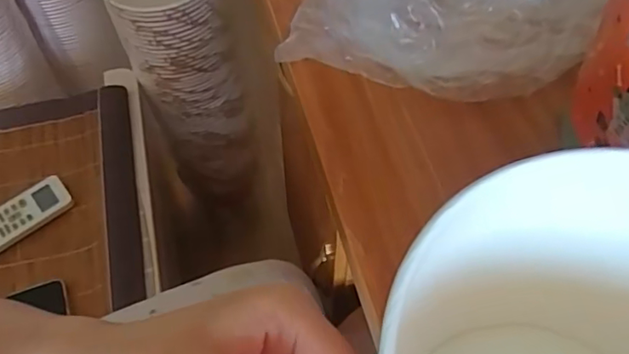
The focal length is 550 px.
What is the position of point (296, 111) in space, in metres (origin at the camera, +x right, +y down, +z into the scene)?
(-0.032, -0.112, 0.926)

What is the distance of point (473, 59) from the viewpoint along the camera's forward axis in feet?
1.25

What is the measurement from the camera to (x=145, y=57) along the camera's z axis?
779mm

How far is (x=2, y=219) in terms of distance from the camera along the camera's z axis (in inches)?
27.46

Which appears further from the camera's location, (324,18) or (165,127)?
(165,127)

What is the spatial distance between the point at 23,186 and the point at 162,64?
25.8 cm

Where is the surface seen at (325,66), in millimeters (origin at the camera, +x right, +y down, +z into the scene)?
(7, -81, 403)

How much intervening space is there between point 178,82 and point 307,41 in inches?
17.62

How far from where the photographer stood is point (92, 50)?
1.03 metres

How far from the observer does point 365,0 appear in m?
0.41

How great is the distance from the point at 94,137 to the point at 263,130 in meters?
0.40

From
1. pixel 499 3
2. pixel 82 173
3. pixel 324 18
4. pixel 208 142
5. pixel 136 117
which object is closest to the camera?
pixel 499 3

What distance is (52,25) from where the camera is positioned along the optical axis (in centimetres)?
98.6

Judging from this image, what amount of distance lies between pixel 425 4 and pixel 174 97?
55.4 centimetres

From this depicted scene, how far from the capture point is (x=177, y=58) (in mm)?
778

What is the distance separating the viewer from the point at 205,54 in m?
0.79

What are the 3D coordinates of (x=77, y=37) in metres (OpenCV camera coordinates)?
(-0.450, -0.264, 1.011)

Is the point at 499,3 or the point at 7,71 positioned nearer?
the point at 499,3

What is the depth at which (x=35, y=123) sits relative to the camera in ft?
2.60

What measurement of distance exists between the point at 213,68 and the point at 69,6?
1.162 feet

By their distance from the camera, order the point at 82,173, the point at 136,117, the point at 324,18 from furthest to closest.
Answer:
the point at 136,117, the point at 82,173, the point at 324,18

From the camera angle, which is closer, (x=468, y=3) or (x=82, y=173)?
(x=468, y=3)

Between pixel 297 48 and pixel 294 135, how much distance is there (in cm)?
53.3
